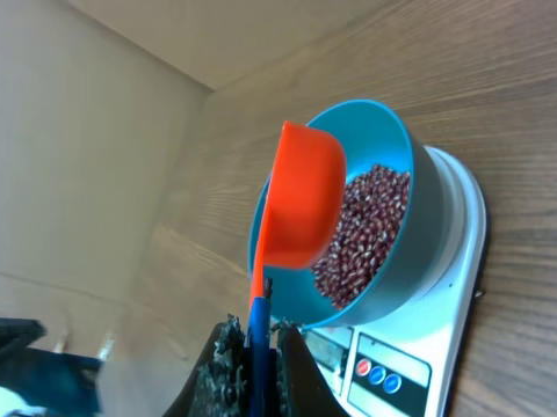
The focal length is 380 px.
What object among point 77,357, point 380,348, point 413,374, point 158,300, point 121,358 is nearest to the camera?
point 413,374

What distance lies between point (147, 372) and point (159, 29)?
26.41 inches

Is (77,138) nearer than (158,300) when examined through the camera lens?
No

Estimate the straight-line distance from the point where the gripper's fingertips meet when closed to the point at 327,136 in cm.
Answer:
9.1

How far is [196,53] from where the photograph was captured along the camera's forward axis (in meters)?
0.81

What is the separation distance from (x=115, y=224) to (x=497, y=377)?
89.4 centimetres

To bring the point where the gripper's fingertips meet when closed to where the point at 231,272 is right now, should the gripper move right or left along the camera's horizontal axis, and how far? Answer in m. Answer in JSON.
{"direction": "left", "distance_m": 0.067}

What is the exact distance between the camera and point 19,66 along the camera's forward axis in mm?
781

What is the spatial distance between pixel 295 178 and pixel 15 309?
3.131 feet

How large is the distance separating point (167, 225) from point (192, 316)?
1.122 feet

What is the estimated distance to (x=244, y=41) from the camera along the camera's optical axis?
27.08 inches

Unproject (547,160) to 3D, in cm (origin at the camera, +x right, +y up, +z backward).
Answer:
(18.1, 3.2, -25.6)

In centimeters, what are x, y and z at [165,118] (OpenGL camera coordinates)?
(-29.5, 23.4, -97.1)

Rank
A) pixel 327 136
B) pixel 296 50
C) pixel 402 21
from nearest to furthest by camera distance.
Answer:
pixel 327 136 → pixel 402 21 → pixel 296 50

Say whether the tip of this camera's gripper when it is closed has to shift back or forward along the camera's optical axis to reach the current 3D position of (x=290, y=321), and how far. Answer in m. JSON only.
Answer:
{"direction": "forward", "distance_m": 0.170}

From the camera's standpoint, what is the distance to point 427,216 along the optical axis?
21.7 cm

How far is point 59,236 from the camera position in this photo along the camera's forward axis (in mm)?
872

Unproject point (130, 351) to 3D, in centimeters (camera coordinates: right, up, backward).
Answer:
(-31.8, -30.8, -80.0)

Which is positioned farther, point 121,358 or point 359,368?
point 121,358

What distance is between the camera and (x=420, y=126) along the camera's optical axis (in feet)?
1.17

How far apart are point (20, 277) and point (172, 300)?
0.41 m

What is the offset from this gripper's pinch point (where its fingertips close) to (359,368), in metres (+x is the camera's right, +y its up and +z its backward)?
(0.065, -0.091, -0.200)

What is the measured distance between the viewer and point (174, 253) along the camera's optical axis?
0.79m

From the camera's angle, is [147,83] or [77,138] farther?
[147,83]

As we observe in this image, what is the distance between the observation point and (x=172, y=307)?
69.6 centimetres

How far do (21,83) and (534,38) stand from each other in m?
0.91

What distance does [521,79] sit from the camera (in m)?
0.29
